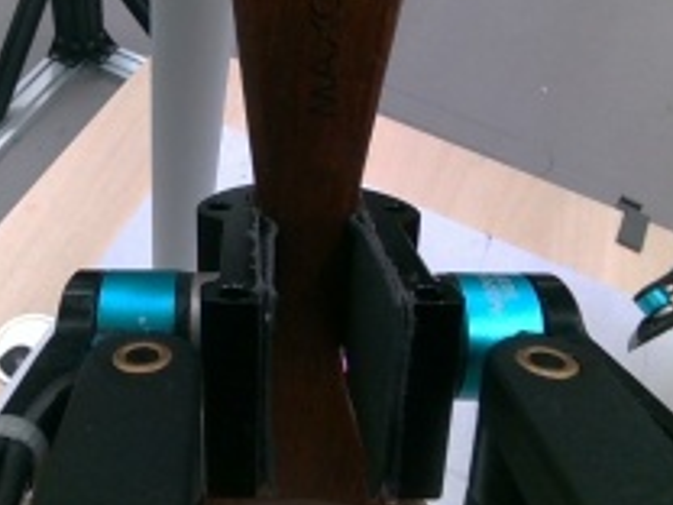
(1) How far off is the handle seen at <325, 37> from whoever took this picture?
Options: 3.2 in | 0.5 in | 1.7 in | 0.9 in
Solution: 3.2 in
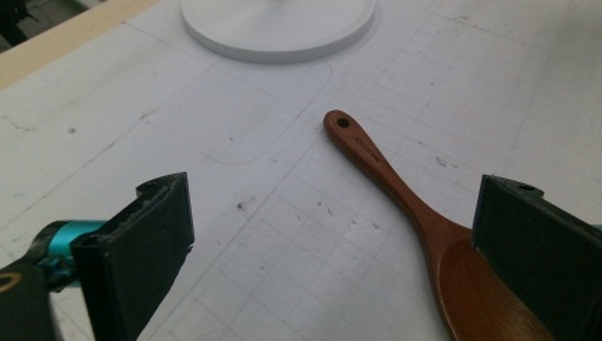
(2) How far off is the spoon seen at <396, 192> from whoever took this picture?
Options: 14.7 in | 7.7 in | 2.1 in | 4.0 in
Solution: 7.7 in
